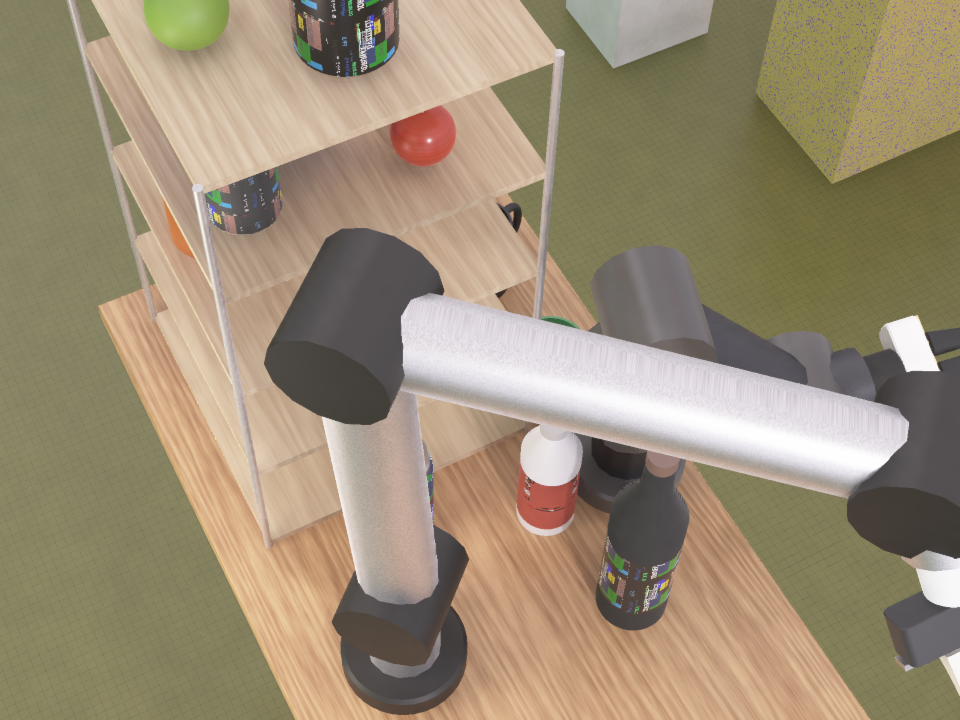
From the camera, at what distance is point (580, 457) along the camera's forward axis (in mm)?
1626

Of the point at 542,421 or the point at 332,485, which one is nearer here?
the point at 542,421

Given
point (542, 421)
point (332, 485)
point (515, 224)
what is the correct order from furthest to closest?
point (515, 224), point (332, 485), point (542, 421)

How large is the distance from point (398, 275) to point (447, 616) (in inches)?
23.24

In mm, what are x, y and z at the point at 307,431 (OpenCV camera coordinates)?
(-175, 72, 1608)

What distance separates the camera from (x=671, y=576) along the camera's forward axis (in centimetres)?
158.7

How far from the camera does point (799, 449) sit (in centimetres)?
115.2

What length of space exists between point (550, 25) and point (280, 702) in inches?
62.63

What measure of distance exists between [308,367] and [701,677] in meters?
0.698

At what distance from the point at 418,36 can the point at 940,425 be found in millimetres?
521

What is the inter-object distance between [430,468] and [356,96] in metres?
0.477

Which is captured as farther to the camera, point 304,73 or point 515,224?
point 515,224

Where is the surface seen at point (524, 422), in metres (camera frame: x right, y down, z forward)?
(0.050, 0.070, 1.781)

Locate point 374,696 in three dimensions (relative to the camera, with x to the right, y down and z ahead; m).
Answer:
(-0.105, 0.336, 1.582)

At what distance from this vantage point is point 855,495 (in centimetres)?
116.4

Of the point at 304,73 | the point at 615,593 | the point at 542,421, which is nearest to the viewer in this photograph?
the point at 542,421

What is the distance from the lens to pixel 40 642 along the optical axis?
2576mm

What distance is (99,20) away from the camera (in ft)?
11.033

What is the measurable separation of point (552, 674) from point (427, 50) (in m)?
0.677

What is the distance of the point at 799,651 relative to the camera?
165.3cm

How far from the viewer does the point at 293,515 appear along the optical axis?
172.0 centimetres

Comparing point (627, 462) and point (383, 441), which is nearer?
point (383, 441)

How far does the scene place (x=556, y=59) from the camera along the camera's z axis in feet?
4.273
